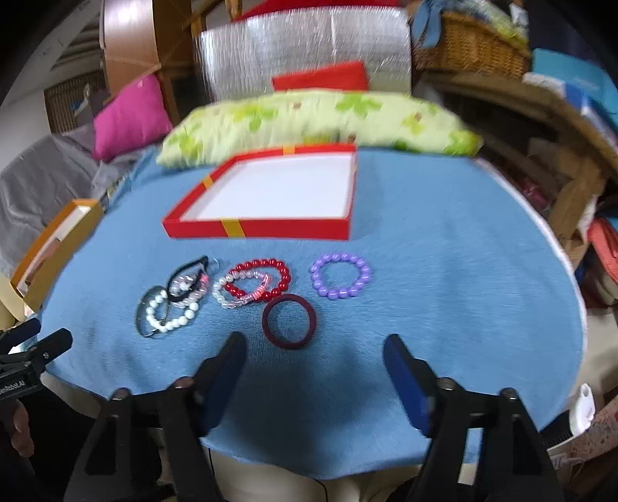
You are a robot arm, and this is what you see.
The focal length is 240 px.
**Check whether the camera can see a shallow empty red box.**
Yep

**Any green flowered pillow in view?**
Yep

